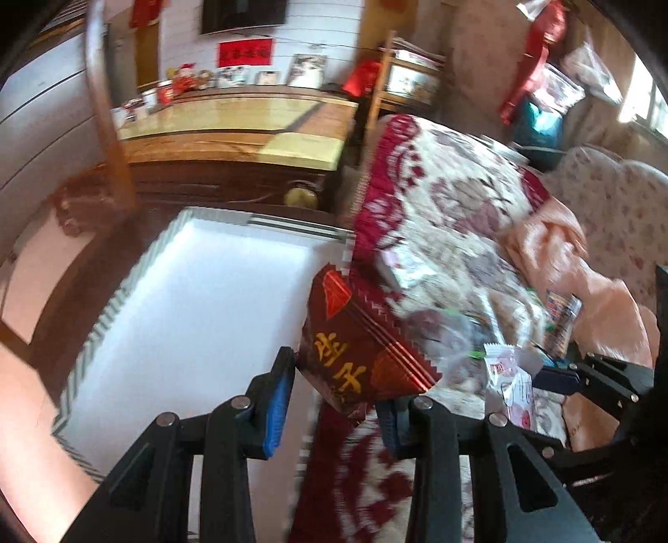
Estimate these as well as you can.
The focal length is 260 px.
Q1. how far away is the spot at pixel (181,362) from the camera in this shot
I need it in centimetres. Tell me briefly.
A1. Somewhere near 19.9cm.

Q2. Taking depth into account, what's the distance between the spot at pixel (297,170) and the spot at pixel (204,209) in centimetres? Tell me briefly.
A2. Roughly 28.8cm.

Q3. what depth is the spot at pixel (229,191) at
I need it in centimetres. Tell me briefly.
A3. About 58.3cm from the camera.

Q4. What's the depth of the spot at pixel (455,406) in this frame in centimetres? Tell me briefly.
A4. Depth: 21.4cm.

